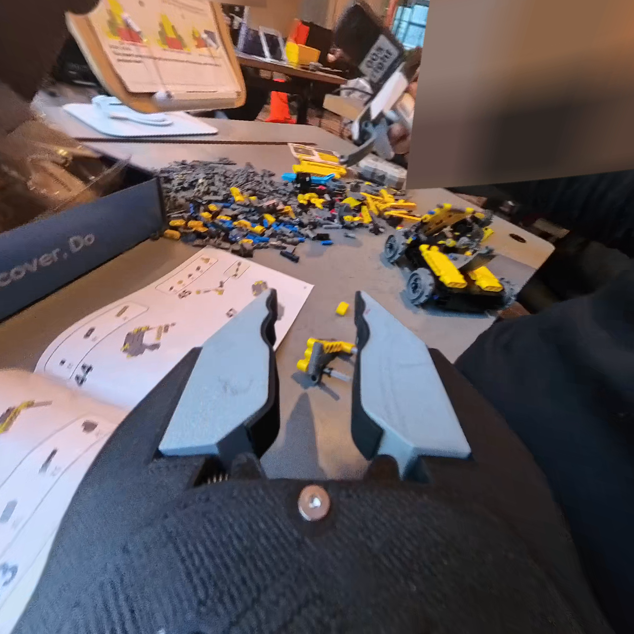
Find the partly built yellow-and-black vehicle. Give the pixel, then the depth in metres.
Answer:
[446, 264], 0.302 metres

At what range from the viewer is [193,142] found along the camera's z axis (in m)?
0.50

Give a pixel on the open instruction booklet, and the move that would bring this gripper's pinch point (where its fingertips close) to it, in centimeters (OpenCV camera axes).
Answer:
(147,329), offset (-12.0, 2.4, 3.7)

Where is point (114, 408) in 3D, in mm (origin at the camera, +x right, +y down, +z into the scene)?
(-118, 53, 155)

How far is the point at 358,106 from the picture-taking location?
76.9cm

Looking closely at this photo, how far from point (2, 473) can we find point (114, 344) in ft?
0.26

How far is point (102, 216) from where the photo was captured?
0.22 meters

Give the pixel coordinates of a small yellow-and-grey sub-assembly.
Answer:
(322,357)

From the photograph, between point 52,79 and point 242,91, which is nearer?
point 242,91

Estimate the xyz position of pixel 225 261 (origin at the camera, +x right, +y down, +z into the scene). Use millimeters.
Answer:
(-96, -58, 278)

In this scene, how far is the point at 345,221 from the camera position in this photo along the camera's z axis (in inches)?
15.35

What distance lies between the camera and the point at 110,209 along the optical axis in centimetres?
22.4

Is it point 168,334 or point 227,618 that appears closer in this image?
point 227,618

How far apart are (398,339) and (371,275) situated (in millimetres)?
238

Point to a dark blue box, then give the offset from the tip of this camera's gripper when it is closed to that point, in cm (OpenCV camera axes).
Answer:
[79, 240], offset (-18.6, -4.5, 5.6)

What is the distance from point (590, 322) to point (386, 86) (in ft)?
0.89

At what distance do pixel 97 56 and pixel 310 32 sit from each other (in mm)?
4391

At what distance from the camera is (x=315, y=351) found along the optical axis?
0.624 ft

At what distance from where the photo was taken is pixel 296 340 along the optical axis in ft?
0.75

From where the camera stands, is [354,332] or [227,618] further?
[354,332]

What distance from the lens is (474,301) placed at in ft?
0.98
